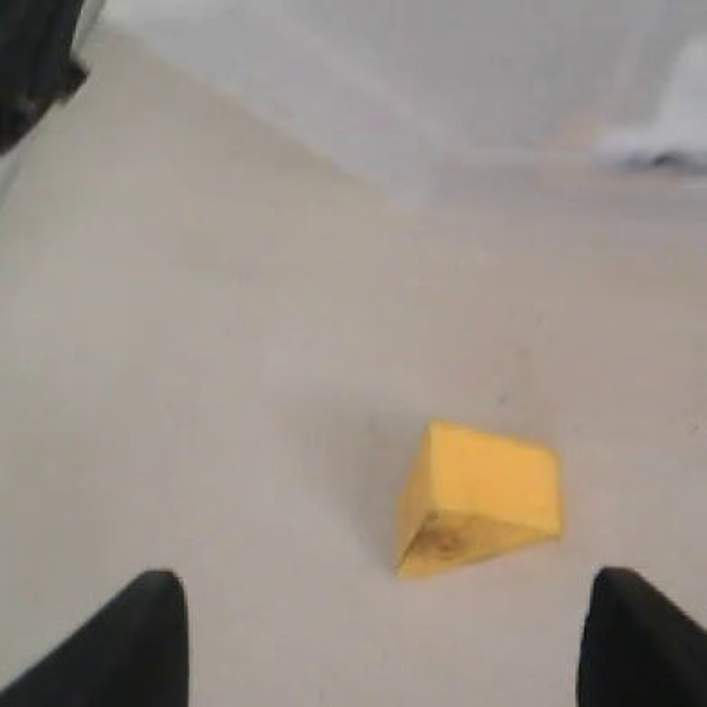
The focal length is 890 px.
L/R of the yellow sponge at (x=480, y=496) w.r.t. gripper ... right
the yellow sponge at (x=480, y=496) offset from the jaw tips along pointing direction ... 14.3 centimetres
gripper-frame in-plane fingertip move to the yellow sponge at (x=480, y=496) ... 3.1 centimetres right / 5.3 centimetres down
